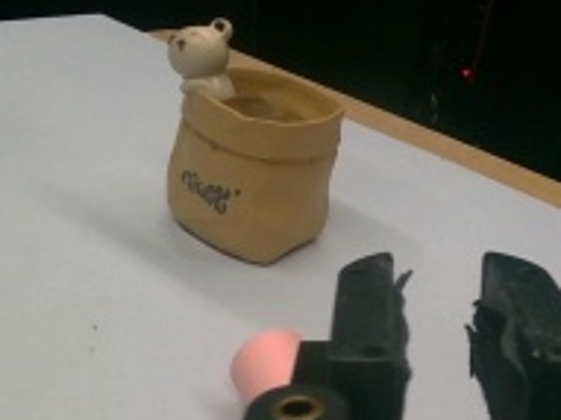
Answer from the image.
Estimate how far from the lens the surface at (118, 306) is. approximately 28.6 cm
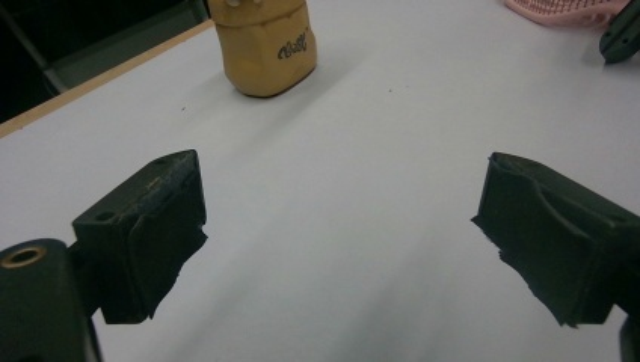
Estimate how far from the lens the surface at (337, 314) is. approximately 14.1 cm
